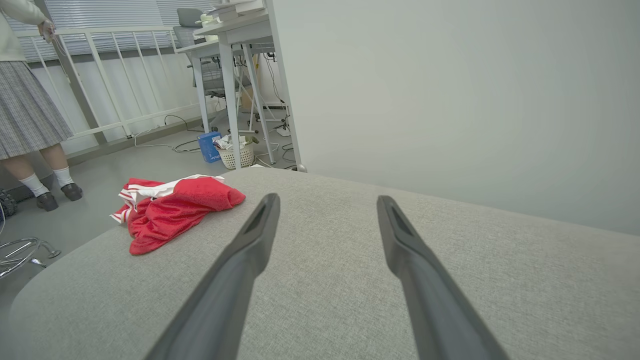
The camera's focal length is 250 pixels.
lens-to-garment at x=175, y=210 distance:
14.9 inches.
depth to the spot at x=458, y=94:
19.7 inches.
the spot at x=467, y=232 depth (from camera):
12.3 inches.
